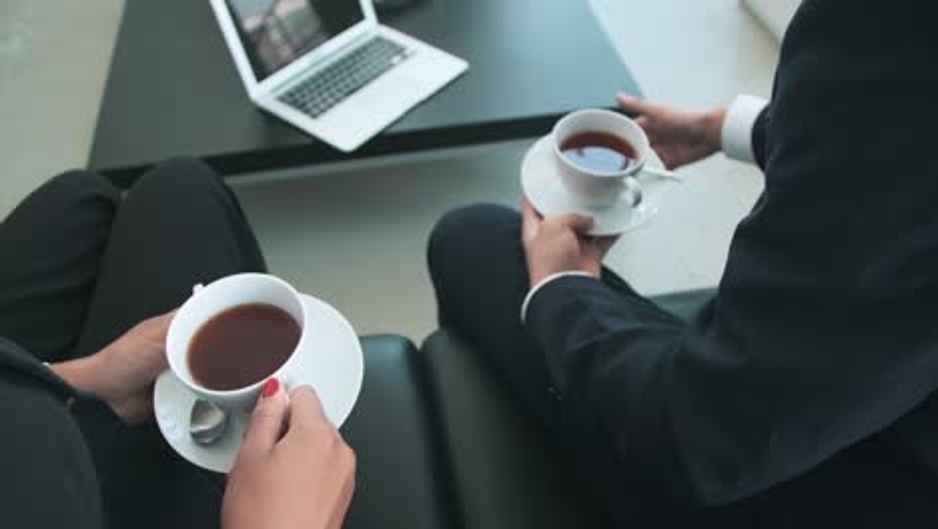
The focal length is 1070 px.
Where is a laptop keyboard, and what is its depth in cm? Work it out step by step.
Position in the image: (343, 77)
Edge pixels: (289, 105), (399, 45)
Size in the image = √((399 - 289)² + (105 - 45)²) = 125 px
True size ≈ 25.0 cm
Depth = focal length · true size / size in the image = 1070 · 25.0 / 125 = 214.0 cm
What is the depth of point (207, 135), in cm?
206.0
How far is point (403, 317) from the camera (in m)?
2.25
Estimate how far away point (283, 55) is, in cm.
207.8
